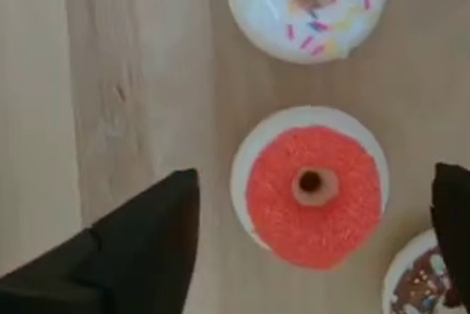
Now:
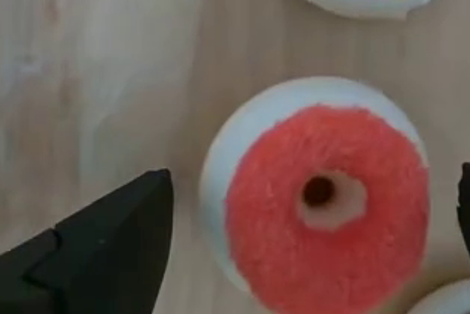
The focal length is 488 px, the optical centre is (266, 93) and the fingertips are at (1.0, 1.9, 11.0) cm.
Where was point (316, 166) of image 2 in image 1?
[297, 167]
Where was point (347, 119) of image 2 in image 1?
[311, 134]
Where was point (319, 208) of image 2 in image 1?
[313, 191]
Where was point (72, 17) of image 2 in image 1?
[135, 96]
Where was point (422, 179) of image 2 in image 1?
[371, 165]
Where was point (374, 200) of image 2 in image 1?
[343, 183]
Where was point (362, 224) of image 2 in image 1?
[337, 199]
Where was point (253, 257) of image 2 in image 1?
[267, 228]
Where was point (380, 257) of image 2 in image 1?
[351, 219]
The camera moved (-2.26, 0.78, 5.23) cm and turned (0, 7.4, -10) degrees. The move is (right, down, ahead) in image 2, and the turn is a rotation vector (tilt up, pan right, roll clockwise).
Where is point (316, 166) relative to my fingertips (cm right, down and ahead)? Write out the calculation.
Match in image 1: (297, 167)
Lens distortion: small
Corrected for the turn = (297, 167) rotated by (0, -7.4, 10) degrees = (221, 166)
Shift in x = 221 - 316 = -95 px
Pixels from centre = 221 - 266 = -45 px
Depth = (focal length * move right - pixels from centre * move ahead) / shift = (488 * (-2.26) - (-45) * 5.23) / (-95) = (-1102.88 - (-235.35)) / (-95) = -867.53 / (-95) = 9.1 cm
Right of the camera = (x - centre x) * depth / focal length = (316 - 266) * 9.1 / 488 = 0.9 cm
Down from the camera = (y - centre y) * depth / focal length = (166 - 93) * 9.1 / 488 = 1.4 cm
From the fingertips = (right, down, depth) - fingertips = (0.9, 1.4, 9.1) - (1.0, 1.9, 11.0) = (-0.1, -0.5, -1.9) cm
Would the fingertips close on that exact spot? maybe
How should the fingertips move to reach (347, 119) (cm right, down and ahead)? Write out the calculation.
Match in image 1: (311, 134)
Lens distortion: small
Corrected for the turn = (311, 134) rotated by (0, -7.4, 10) degrees = (240, 136)
Shift in x = 240 - 347 = -107 px
Pixels from centre = 240 - 266 = -26 px
Depth = (focal length * move right - pixels from centre * move ahead) / shift = (488 * (-2.26) - (-26) * 5.23) / (-107) = (-1102.88 - (-135.98)) / (-107) = -966.9 / (-107) = 9.0 cm
Right of the camera = (x - centre x) * depth / focal length = (347 - 266) * 9.0 / 488 = 1.5 cm
Down from the camera = (y - centre y) * depth / focal length = (119 - 93) * 9.0 / 488 = 0.5 cm
From the fingertips = (right, down, depth) - fingertips = (1.5, 0.5, 9.0) - (1.0, 1.9, 11.0) = (0.5, -1.4, -2.0) cm
Would the fingertips close on that exact spot? no
